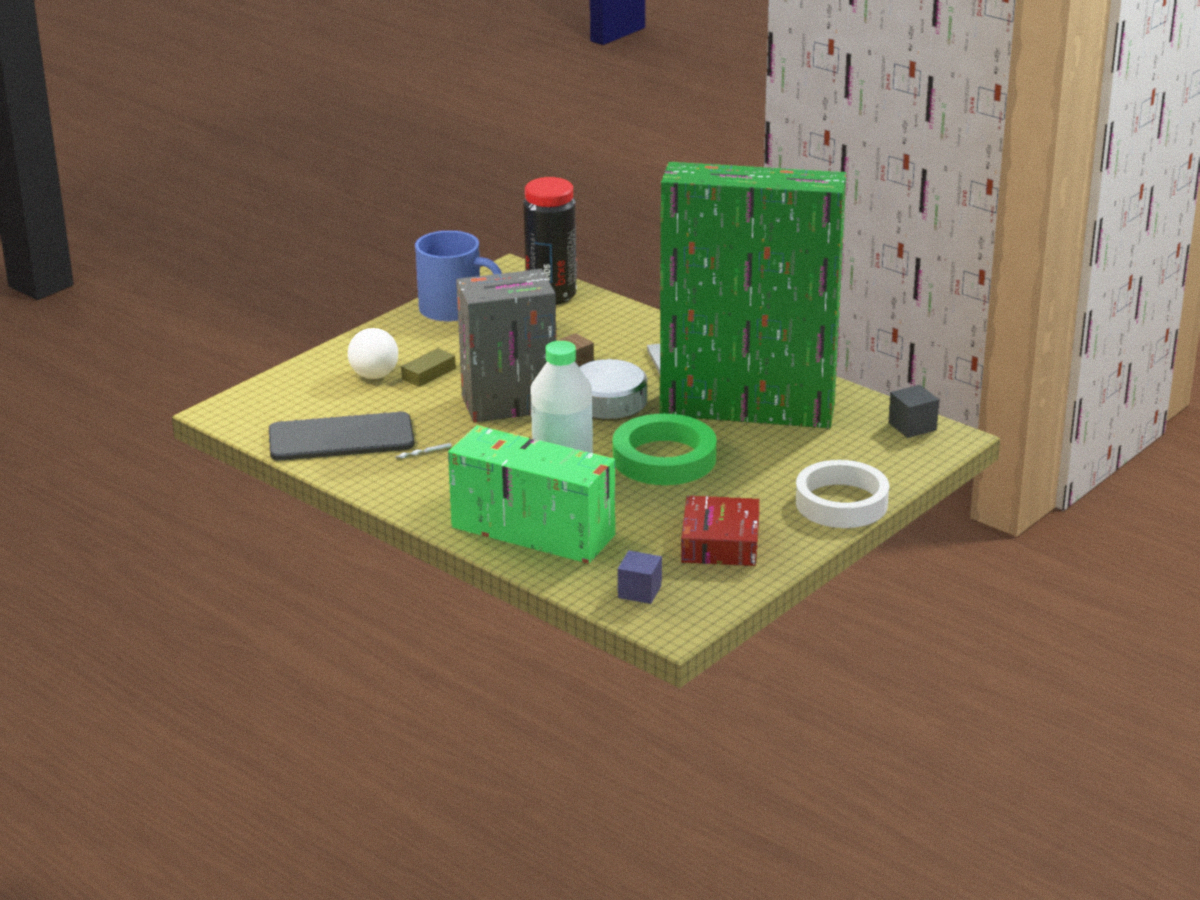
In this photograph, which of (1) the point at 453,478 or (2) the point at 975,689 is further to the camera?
(2) the point at 975,689

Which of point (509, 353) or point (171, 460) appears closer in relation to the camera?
point (509, 353)

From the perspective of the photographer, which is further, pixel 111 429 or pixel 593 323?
pixel 111 429

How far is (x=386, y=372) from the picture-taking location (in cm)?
254.2

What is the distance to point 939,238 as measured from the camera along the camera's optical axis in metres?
3.672

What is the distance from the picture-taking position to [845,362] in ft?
12.840

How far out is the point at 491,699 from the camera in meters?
3.289

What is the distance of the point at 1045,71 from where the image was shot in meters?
3.270

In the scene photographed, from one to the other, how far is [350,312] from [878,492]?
2.245 meters

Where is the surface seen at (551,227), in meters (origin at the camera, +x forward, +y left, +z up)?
(2.659, 0.057, 0.263)

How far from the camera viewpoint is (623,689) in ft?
10.851

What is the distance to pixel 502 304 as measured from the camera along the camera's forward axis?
94.74 inches

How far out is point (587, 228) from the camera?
470.4 centimetres

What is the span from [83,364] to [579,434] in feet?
6.917

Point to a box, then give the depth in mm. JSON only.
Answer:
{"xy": [750, 293], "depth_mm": 2386}

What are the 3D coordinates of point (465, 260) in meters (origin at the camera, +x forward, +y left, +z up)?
(2.651, 0.158, 0.223)

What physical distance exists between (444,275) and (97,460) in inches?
56.55

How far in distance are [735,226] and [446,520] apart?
430mm
